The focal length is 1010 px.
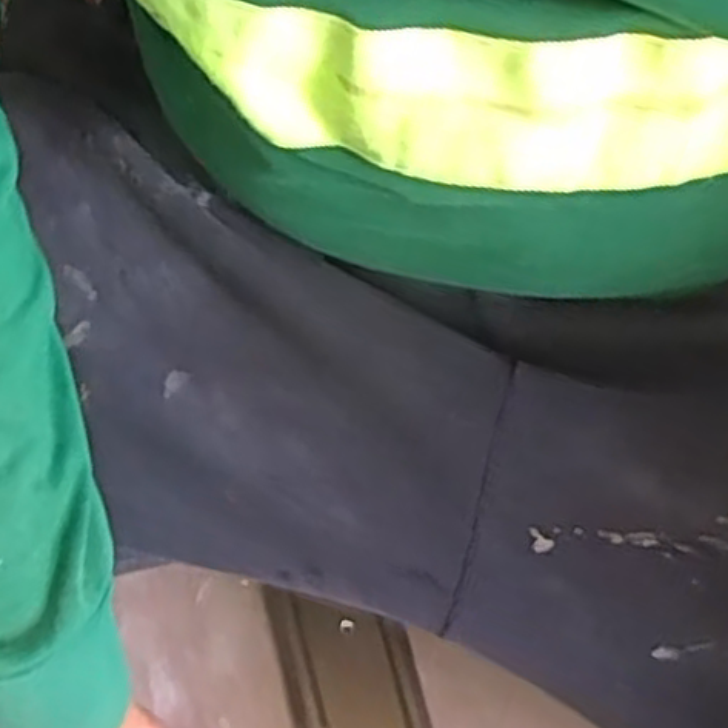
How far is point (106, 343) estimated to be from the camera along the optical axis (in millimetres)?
355

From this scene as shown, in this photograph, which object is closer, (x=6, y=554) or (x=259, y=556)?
(x=6, y=554)

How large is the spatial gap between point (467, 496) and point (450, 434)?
0.073ft

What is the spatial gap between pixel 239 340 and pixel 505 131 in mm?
125

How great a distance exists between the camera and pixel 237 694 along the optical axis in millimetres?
463

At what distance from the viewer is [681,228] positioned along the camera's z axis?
0.325 metres

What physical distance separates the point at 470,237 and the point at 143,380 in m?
0.121

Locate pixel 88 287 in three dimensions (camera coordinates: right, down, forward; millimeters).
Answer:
(-100, -28, 365)

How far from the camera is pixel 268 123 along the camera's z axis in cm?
30.6

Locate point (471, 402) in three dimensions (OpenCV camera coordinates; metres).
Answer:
(0.038, 0.014, 0.359)

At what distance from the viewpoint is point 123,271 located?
1.217 ft

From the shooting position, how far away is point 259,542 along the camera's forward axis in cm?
35.0

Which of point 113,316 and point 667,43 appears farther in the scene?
point 113,316

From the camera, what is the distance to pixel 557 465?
0.356 m

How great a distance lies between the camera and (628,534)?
350mm

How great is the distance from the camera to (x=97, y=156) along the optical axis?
0.384 m

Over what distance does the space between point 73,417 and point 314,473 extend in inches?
3.28

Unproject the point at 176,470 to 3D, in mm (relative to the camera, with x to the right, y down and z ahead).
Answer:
(-65, 37, 346)

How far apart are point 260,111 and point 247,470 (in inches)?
4.64

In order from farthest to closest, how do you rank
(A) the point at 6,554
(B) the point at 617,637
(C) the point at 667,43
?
(B) the point at 617,637
(A) the point at 6,554
(C) the point at 667,43

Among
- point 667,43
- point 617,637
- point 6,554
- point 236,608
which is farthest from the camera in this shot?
point 236,608

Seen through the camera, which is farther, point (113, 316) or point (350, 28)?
point (113, 316)

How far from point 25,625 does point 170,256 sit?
14.3 cm
